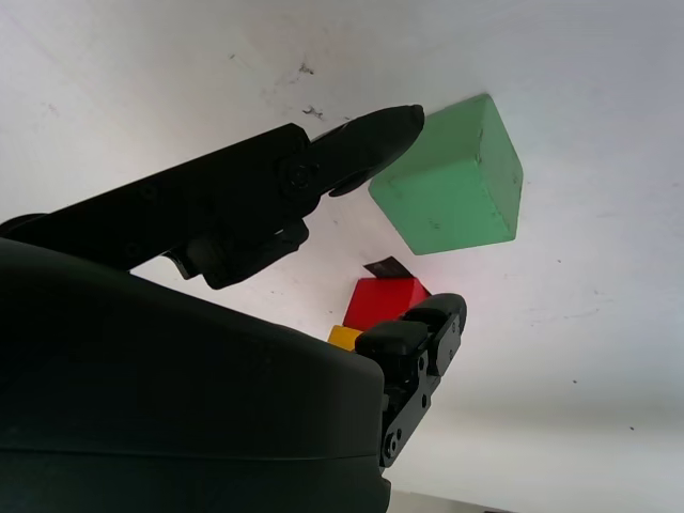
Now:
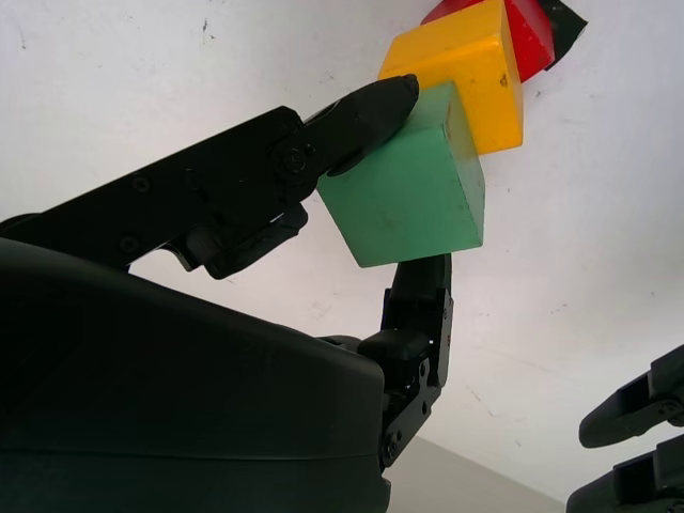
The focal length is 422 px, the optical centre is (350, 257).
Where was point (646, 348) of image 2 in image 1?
[451, 438]
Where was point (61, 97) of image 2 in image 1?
[28, 172]
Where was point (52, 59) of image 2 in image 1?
[33, 153]
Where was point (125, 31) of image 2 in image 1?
[118, 175]
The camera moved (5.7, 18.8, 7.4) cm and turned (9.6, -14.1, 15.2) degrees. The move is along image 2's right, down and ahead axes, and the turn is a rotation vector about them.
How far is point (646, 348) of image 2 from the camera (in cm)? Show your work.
Same point in image 1: (451, 438)
Lens distortion: small
With the camera's turn undone = (451, 438) rotated by (-9.6, 14.1, -15.2) degrees = (652, 500)
Parallax in y = 500 - 348 = 152 px
Pixels from centre = 500 - 257 = 243 px
Depth = (focal length * move down - pixels from centre * move ahead) / parallax = (422 * 18.8 - 243 * 7.4) / 152 = (7933.6 - 1798.2) / 152 = 6135.4 / 152 = 40.4 cm
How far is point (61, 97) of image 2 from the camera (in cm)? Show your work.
Same point in image 1: (28, 172)
Lens distortion: small
With the camera's turn undone = (28, 172) rotated by (-9.6, 14.1, -15.2) degrees = (168, 312)
Parallax in y = 312 - 97 = 215 px
Pixels from centre = 312 - 257 = 55 px
Depth = (focal length * move down - pixels from centre * move ahead) / parallax = (422 * 18.8 - 55 * 7.4) / 215 = (7933.6 - 407) / 215 = 7526.6 / 215 = 35.0 cm
